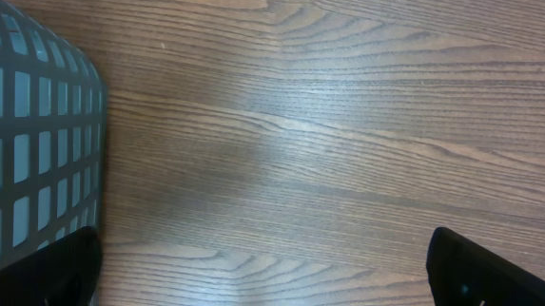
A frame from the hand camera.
**what's the in-plane offset to the grey plastic basket at (31, 90) from the tool tip's line
Use cm. Answer in a sentence.**
Relative to where the gripper currently aims, the grey plastic basket at (31, 90) lies 13.2 centimeters to the left and 1.7 centimeters up.

**Quick check: fingertips to the grey plastic basket at (31, 90), along the approach axis, how far? Use cm. Answer in a sentence.**
The approach depth from the fingertips to the grey plastic basket at (31, 90) is about 10.0 centimeters.

